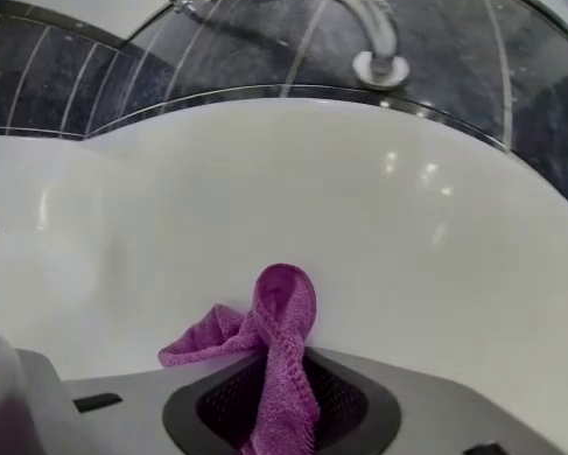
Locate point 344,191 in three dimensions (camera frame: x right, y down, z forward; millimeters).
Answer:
(36, -22, 104)

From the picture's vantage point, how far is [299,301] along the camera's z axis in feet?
0.32

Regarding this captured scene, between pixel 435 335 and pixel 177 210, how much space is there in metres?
0.21

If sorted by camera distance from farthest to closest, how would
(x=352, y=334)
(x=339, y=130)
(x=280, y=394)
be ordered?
(x=339, y=130)
(x=352, y=334)
(x=280, y=394)

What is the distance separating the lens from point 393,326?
78 mm

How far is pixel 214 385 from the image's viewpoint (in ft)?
0.16

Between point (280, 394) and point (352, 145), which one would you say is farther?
point (352, 145)

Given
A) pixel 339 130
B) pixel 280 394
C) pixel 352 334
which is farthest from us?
pixel 339 130

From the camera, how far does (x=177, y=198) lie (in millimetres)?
148

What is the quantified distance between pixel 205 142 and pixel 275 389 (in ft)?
0.63

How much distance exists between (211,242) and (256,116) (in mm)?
112

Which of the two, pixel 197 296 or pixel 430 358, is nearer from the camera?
pixel 430 358

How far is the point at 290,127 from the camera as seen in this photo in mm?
128

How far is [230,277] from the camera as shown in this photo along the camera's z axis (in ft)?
0.38

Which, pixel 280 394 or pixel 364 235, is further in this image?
pixel 364 235

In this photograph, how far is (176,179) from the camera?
0.15 metres

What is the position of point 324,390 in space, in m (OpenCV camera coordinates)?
(0.020, 0.078, 0.062)

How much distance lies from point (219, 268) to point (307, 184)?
3.29 inches

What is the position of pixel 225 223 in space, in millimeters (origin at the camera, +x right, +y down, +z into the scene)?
(-42, -4, 124)

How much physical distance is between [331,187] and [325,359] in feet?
0.33

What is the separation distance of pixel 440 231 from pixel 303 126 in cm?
11.5

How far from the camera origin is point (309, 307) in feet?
0.32

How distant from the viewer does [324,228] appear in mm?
101
